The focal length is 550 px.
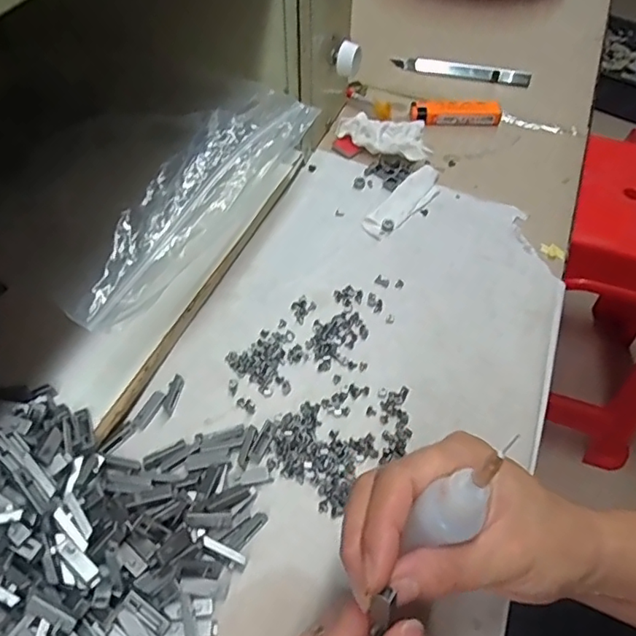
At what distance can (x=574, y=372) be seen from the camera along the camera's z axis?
132.9 cm

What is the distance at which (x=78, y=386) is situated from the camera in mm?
311

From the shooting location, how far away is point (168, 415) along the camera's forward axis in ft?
1.058

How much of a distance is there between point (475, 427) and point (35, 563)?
23.6 cm

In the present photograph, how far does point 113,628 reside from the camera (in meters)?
0.251

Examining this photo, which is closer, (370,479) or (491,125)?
(370,479)

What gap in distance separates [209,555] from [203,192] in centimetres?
19.5

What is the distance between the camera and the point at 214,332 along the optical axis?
36.0 centimetres

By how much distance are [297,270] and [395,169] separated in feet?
0.445

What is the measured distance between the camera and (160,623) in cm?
25.2

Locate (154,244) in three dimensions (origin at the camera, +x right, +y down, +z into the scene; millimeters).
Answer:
(-91, -41, 305)

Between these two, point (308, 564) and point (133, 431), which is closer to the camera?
point (308, 564)

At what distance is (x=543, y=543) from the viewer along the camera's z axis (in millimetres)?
212

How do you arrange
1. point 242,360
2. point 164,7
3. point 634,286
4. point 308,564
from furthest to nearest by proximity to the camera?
1. point 634,286
2. point 164,7
3. point 242,360
4. point 308,564

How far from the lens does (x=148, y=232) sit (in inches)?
12.01

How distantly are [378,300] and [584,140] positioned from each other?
0.879ft

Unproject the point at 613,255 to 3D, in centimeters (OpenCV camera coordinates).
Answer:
(40.7, -8.6, 75.7)

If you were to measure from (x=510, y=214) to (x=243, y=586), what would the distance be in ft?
1.063

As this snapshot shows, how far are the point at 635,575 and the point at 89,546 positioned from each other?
0.243 m

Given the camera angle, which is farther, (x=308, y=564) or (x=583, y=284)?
(x=583, y=284)

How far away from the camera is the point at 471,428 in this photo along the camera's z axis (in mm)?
319

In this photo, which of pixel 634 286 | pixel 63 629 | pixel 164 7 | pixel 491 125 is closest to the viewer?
pixel 63 629

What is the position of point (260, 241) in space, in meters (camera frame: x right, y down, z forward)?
(-0.043, -0.057, 0.412)
